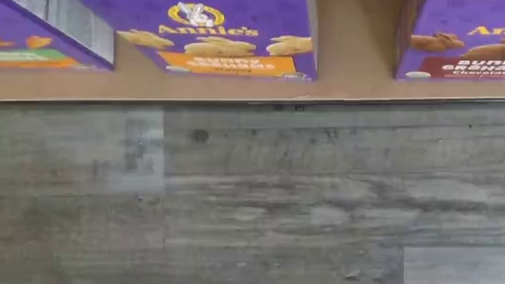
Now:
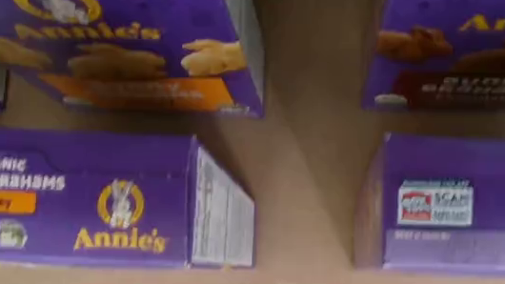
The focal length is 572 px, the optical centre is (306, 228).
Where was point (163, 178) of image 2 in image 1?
out of view
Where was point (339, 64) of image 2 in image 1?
out of view
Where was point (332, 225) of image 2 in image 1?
[377, 45]
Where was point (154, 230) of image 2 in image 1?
out of view
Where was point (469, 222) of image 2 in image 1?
out of view
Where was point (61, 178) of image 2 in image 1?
out of view
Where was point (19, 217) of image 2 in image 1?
out of view
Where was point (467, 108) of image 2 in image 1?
out of view
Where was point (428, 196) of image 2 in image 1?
out of view
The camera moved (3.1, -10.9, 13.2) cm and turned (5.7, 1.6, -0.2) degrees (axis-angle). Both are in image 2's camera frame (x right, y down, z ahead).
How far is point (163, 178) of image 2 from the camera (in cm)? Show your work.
In image 1: out of view, so can't triangulate
Depth by eye ~ 20.0 cm
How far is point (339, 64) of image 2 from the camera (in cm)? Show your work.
In image 1: out of view, so can't triangulate
Depth by eye ~ 40.6 cm
